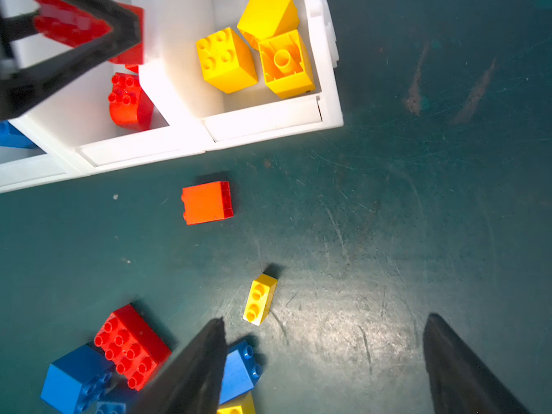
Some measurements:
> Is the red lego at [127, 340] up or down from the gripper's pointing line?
down
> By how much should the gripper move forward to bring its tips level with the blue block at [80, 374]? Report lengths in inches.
about 3.6 inches
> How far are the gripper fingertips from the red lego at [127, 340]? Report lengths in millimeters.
about 251 millimeters
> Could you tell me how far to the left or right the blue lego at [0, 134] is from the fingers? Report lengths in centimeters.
left: 29.7 centimeters
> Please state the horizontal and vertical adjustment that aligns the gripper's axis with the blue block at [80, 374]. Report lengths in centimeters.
left: 21.5 centimeters / down: 17.9 centimeters
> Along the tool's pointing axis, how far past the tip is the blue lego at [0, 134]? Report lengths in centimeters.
about 19.3 centimeters
